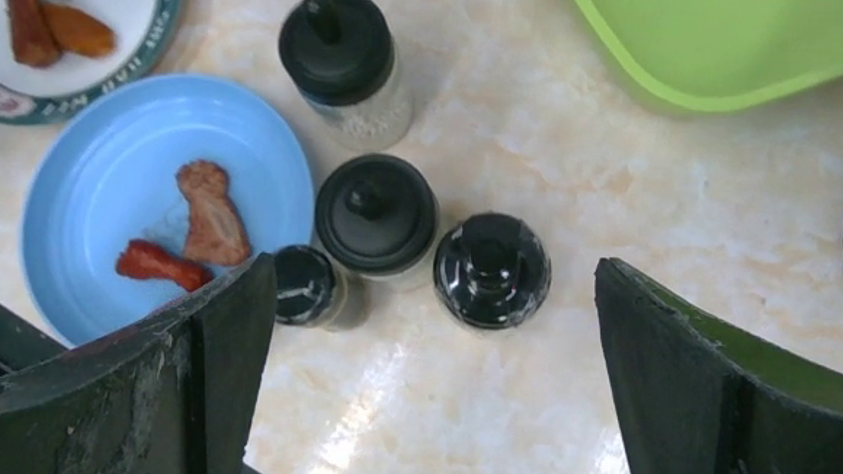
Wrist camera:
If a robot asked for the rightmost of the black-lidded jar @ (336, 42) and the black-capped jar @ (490, 263) picked the black-lidded jar @ (336, 42), did it make a mistake?
(A) yes
(B) no
A
If the black-capped jar @ (490, 263) and the black-lidded jar @ (336, 42) traded places in a tray, with the black-lidded jar @ (336, 42) moving to where the black-capped jar @ (490, 263) is, which way in the image would the black-lidded jar @ (336, 42) move, left or right?
(A) left
(B) right
B
